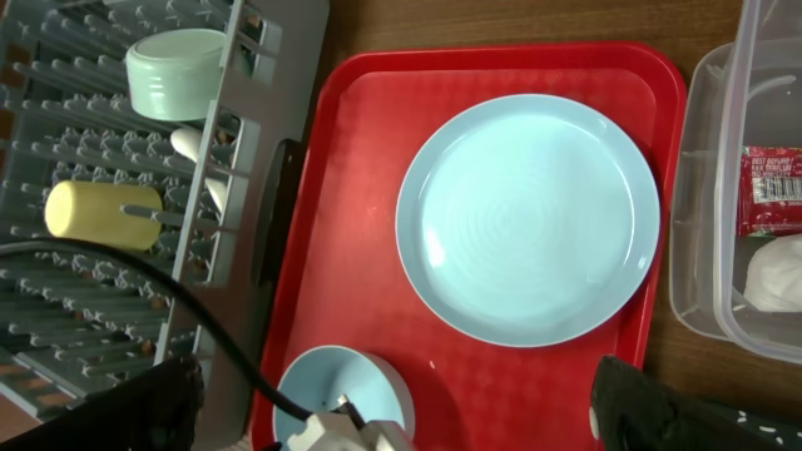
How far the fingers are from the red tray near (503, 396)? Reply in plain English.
Straight-line range from the fingertips to the red tray near (503, 396): 23.7 cm.
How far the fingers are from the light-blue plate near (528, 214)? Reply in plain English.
Straight-line range from the fingertips to the light-blue plate near (528, 214): 23.7 cm.
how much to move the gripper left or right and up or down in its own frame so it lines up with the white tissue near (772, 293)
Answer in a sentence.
The sideways and vertical offset from the gripper's axis to the white tissue near (772, 293) is 20.2 cm right and 5.3 cm down.
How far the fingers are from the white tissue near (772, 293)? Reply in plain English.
Straight-line range from the fingertips to the white tissue near (772, 293): 23.7 cm.
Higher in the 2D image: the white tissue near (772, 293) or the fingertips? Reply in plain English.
In the 2D image, the white tissue near (772, 293) appears higher than the fingertips.
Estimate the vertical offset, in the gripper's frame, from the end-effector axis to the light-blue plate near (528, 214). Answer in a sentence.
The gripper's vertical error to the light-blue plate near (528, 214), expressed in its own frame, is 5.0 cm down.
